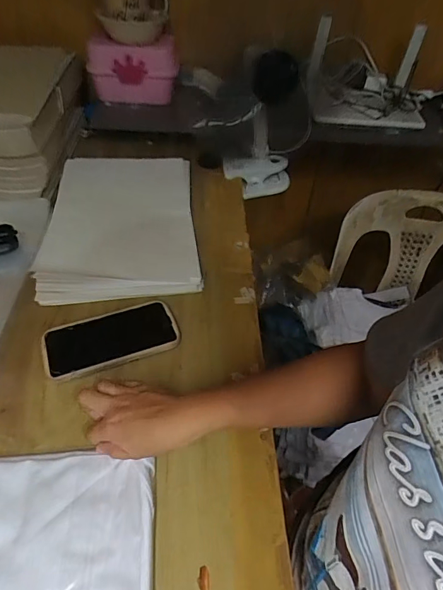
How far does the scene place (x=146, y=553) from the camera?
0.341 metres

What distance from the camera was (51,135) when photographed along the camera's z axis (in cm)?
85.2

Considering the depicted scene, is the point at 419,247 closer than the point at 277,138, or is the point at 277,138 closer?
the point at 277,138

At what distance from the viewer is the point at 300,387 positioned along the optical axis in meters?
0.385

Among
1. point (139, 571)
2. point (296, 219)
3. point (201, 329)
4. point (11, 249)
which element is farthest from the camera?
point (296, 219)

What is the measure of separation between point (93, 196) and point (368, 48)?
63.9 centimetres

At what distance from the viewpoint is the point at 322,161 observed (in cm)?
104.9

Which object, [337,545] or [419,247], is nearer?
[337,545]

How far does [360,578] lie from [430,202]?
2.917ft

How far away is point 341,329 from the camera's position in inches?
36.45

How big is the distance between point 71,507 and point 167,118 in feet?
2.578

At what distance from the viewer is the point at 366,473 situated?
9.65 inches

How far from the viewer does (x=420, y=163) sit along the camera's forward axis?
1.135m

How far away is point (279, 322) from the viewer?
897 millimetres

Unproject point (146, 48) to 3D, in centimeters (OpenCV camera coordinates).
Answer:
(-14.6, -47.6, 78.5)

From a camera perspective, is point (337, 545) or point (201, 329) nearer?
point (337, 545)

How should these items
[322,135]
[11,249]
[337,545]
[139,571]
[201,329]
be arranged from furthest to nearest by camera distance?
[322,135] → [11,249] → [201,329] → [139,571] → [337,545]

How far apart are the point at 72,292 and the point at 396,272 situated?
80.0 centimetres

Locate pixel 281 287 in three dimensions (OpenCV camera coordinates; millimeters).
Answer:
(133, -16, 908)

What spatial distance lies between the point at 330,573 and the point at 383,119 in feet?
2.681

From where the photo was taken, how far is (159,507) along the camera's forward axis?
0.380 meters

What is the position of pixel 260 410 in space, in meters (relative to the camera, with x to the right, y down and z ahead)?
(0.036, 0.107, 0.377)

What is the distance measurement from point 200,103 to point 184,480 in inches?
29.62
